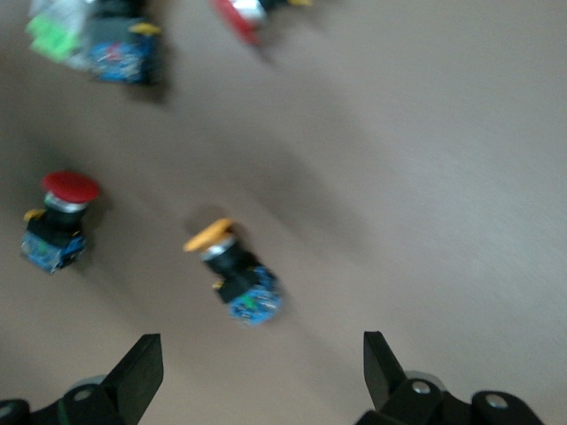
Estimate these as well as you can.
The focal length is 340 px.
In the actual world, the point at column 235, row 273 is how far from point column 419, row 320 in mm? Answer: The distance of the point at column 235, row 273 from point column 419, row 320 is about 141mm.
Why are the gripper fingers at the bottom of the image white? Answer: They are black, not white.
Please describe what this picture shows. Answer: The picture shows several push-button switches with coloured caps and blue-patterned bases lying on a plain pale surface, with two black gripper fingers at the lower edge.
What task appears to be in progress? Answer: Possibly picking up or sorting push-button switches.
